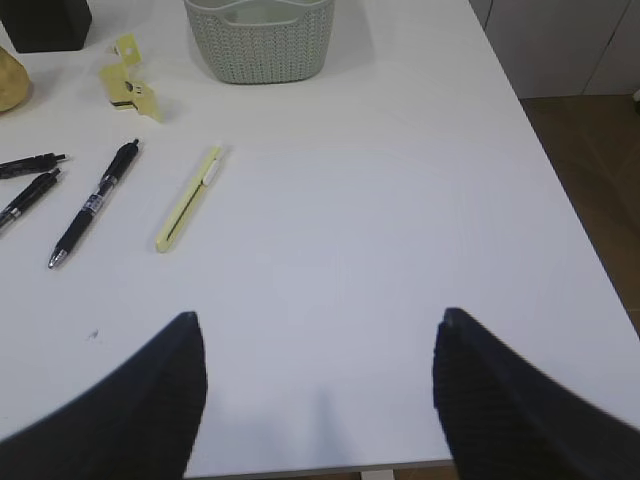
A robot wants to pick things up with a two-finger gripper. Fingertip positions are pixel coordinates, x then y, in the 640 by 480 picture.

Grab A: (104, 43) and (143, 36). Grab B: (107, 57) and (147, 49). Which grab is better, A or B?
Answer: B

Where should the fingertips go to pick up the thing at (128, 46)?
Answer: [[110, 57], [145, 48]]

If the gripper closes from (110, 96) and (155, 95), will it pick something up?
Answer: No

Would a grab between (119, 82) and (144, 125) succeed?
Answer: No

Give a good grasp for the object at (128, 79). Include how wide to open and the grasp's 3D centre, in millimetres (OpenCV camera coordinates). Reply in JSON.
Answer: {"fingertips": [[100, 92], [163, 114]], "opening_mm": 79, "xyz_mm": [-192, -118, 497]}

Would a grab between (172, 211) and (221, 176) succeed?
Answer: No

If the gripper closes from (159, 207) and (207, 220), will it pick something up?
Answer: Yes

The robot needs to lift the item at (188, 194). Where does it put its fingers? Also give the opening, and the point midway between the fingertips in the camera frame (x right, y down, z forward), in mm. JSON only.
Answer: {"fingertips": [[176, 195], [208, 203]], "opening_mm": 31, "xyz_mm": [-112, -19, 427]}

